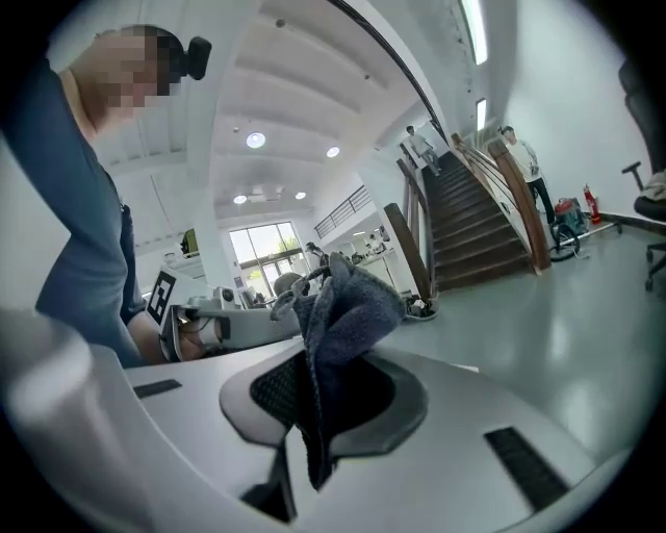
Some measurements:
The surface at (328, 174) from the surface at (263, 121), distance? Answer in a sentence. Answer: Going straight from the surface at (328, 174) to the surface at (263, 121) covers 409 cm.
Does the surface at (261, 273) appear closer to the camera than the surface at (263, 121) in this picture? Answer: No.
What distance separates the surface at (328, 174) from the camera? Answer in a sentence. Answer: In this image, the depth of the surface at (328, 174) is roughly 735 cm.
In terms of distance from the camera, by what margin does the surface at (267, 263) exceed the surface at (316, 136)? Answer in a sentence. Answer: The camera's distance to the surface at (267, 263) is greater than its distance to the surface at (316, 136) by 201 cm.
